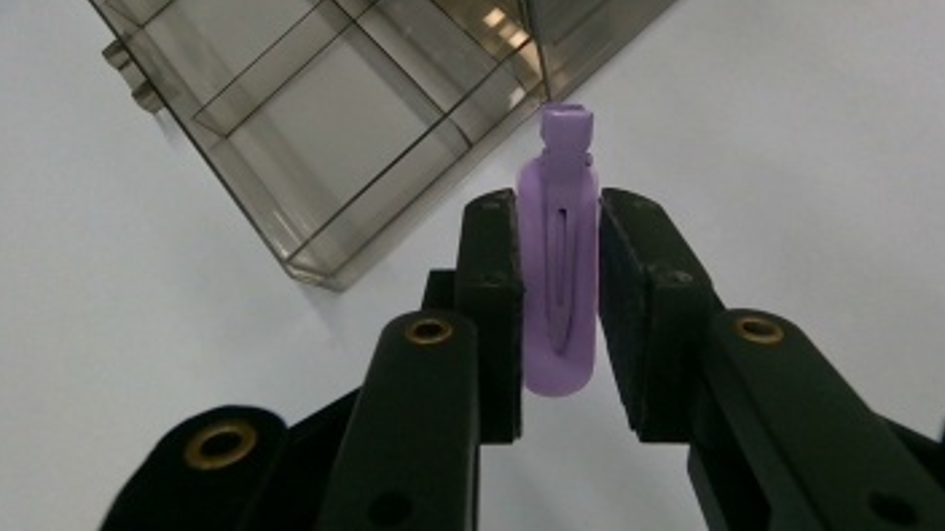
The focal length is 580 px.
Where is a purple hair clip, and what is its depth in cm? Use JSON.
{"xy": [559, 256], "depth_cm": 10.0}
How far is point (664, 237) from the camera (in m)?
0.087
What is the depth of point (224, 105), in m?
0.218
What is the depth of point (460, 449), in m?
0.055
